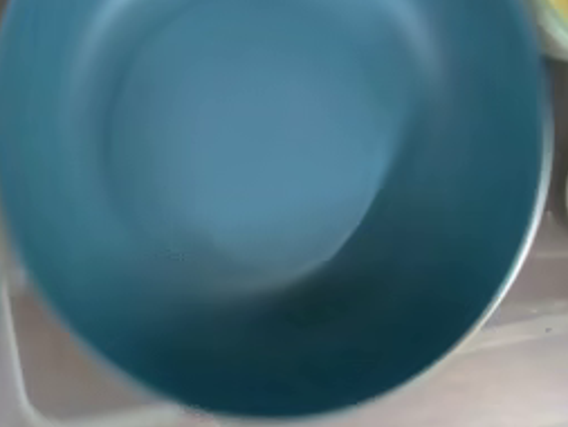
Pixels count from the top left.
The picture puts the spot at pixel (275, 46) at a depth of 30.0 centimetres.
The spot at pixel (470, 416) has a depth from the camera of 35.5 centimetres.
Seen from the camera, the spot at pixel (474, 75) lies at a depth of 30.0 centimetres.
